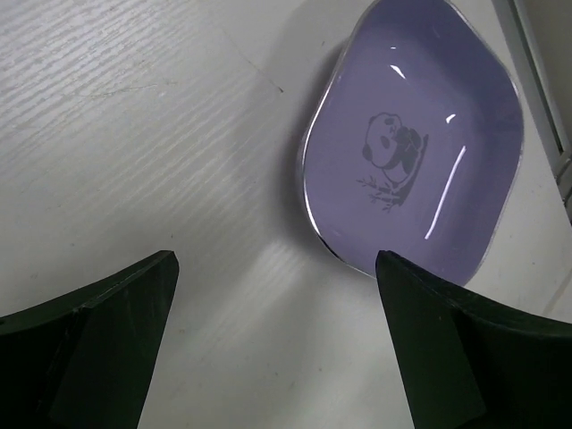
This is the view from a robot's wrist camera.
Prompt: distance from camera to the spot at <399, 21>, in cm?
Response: 18.4

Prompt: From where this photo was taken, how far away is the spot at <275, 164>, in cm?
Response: 17.3

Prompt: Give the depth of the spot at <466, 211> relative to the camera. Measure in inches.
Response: 8.9

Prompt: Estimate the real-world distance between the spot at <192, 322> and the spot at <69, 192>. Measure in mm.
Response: 77

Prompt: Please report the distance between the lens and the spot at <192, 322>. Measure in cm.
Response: 16.3

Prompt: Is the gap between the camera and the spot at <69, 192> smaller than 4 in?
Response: no

